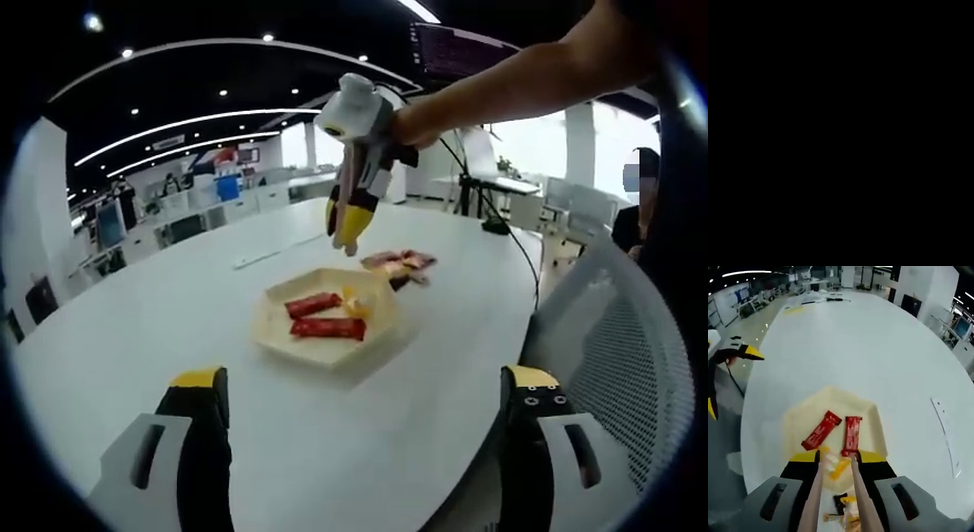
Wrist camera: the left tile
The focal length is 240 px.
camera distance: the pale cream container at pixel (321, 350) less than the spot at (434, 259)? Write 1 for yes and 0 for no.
1
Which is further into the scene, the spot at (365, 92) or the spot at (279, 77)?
spot at (279, 77)
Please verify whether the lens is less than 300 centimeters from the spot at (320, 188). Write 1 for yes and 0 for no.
0
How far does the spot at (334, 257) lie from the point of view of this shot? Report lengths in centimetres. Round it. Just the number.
53
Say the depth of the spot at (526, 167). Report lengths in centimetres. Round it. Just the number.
325
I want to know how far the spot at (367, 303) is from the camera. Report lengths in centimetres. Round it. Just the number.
33
